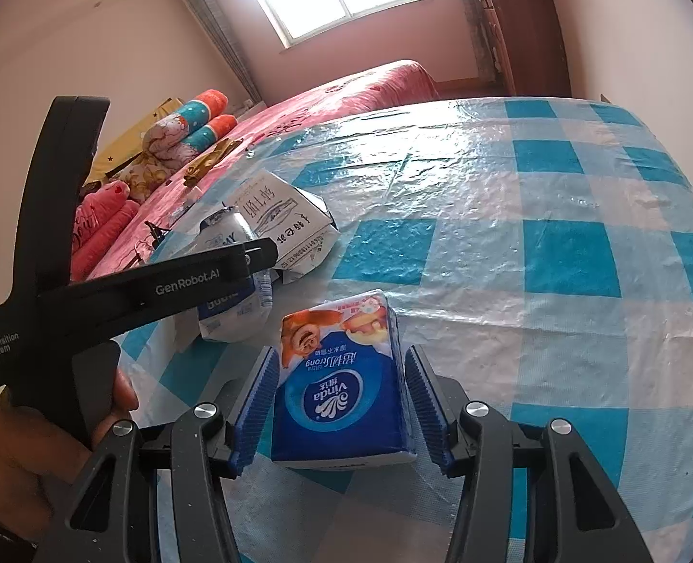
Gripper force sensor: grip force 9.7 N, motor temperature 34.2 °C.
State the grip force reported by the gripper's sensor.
The grip force is 9.7 N.

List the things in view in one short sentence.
In view are a black gripper, a hand, a blue tissue pack, a white printed package, a blue-and-white container, a checked cloth, a bed with a pink cover, rolled fabric items and a window.

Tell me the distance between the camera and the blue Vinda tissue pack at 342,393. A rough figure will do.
10 centimeters

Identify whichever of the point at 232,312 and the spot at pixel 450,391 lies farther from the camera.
The point at 232,312

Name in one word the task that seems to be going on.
Grasping

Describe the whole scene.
A hand-held black gripper has its two jaws on either side of a blue Vinda tissue pack, which rests on a shiny blue-and-white checked cloth. Behind the pack are a white package with printed text and a blue-and-white container. A bed with a pink cover and a bright window are in the background.

